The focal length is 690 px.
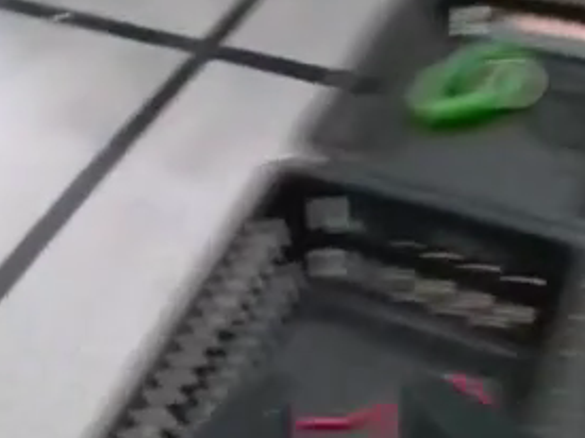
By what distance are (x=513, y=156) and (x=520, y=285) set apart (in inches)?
3.79

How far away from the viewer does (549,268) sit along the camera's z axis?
0.713ft

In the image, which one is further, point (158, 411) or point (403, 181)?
point (403, 181)

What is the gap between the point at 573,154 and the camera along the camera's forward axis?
0.997 ft

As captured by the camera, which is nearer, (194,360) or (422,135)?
(194,360)

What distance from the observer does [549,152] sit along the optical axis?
307 mm

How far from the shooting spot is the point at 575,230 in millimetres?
212

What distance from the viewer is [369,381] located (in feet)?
0.795

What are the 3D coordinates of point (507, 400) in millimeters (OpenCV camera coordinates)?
(73, 62, 230)

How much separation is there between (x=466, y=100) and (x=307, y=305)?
12.5cm

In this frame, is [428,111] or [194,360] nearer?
[194,360]

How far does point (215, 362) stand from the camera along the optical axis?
226 millimetres

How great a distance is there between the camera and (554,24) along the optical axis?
1.093 feet

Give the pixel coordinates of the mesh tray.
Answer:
(418, 298)

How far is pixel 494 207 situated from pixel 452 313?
0.156ft

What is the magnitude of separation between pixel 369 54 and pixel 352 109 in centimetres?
2.4

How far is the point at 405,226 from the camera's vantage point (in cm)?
23.5

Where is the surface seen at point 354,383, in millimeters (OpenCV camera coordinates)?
(22, 59, 242)
